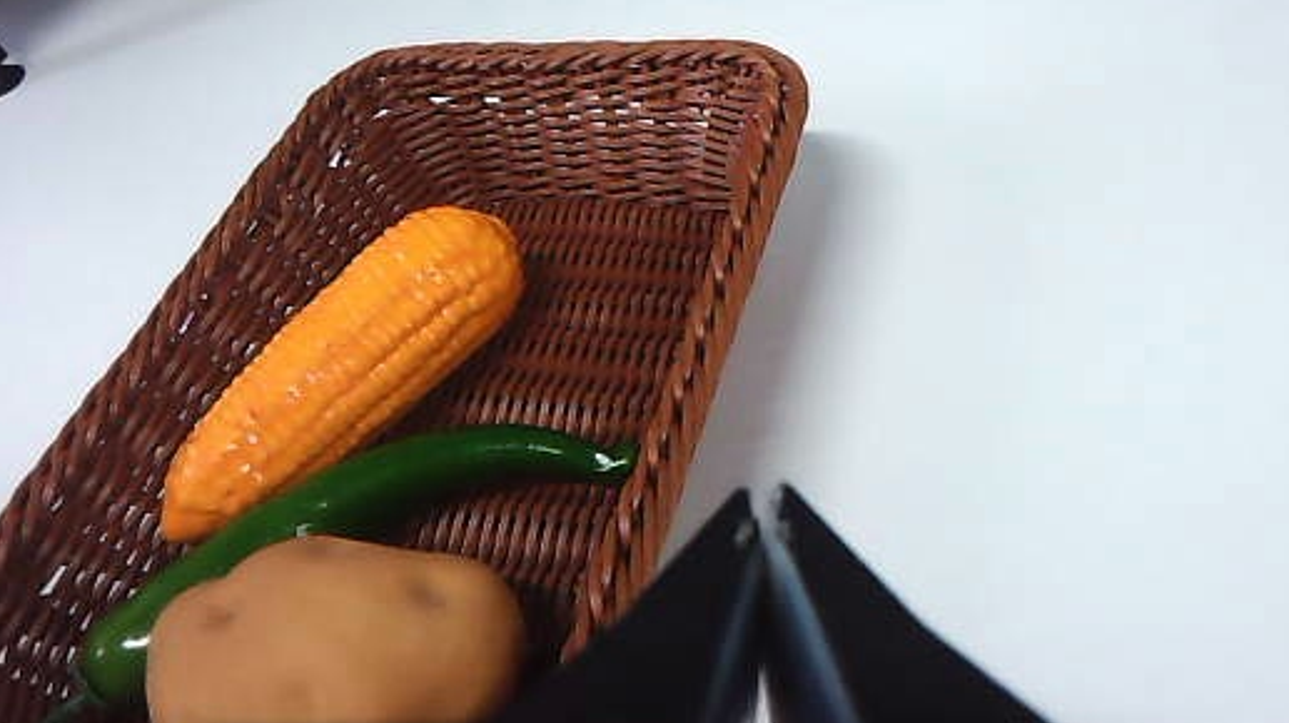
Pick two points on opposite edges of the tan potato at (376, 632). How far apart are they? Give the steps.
Actual span ≈ 9.1 cm
Edges: (147, 649), (522, 622)
Apparent span = √((522 − 147)² + (649 − 622)²) = 376 px
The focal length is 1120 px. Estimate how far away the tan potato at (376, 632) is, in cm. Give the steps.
Distance = focal length × actual span ÷ apparent span = 1120 × 9.1 ÷ 376 = 27.1 cm
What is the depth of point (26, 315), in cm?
48.5
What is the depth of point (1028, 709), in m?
0.084
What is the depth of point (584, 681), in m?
0.086
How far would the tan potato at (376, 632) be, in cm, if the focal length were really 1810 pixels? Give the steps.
Distance = focal length × actual span ÷ apparent span = 1810 × 9.1 ÷ 376 = 43.8 cm
